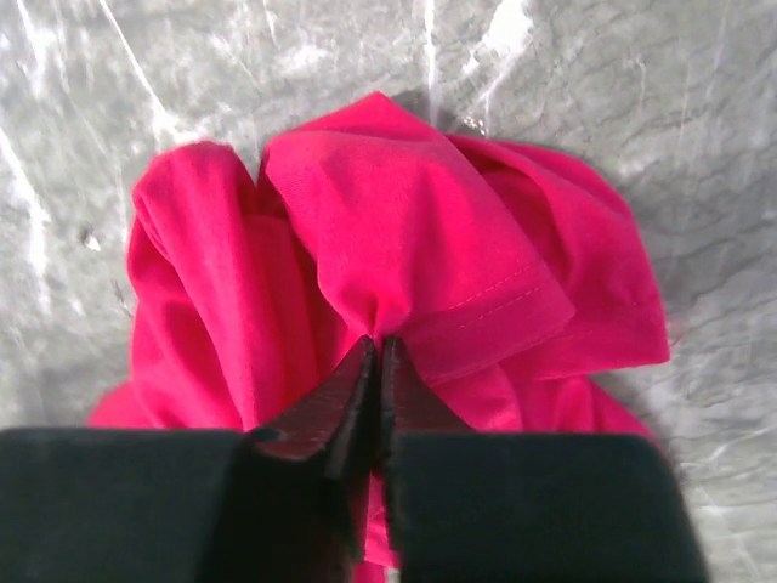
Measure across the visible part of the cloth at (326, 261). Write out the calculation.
True size ≈ 17.1 cm
Edges: (127, 259), (648, 265)
Apparent size = √((648 − 127)² + (265 − 259)²) = 521 px
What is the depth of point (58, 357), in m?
0.299
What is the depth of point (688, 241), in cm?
15.3
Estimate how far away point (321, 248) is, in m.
0.141
